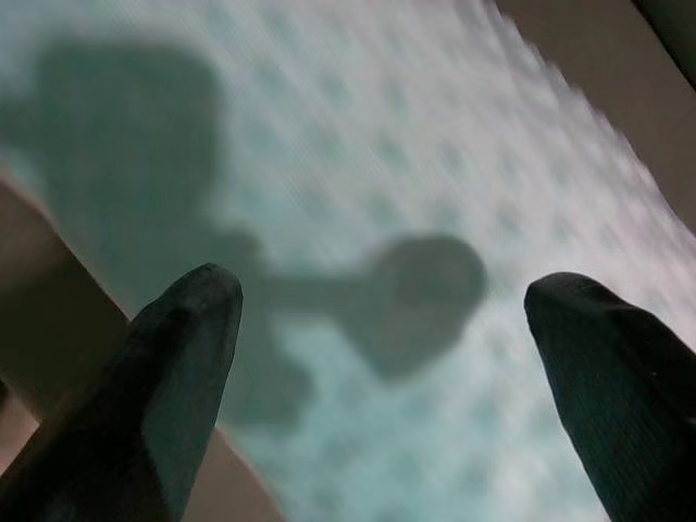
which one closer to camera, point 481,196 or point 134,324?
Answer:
I'd say point 134,324.
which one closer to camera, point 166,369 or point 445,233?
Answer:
I'd say point 166,369.
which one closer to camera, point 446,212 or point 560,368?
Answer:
I'd say point 560,368.
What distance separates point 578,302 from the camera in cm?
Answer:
Around 8.5 centimetres.
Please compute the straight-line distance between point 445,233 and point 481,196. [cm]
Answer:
Looks like 1.8 centimetres.
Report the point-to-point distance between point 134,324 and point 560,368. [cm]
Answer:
I'd say 8.4 centimetres.
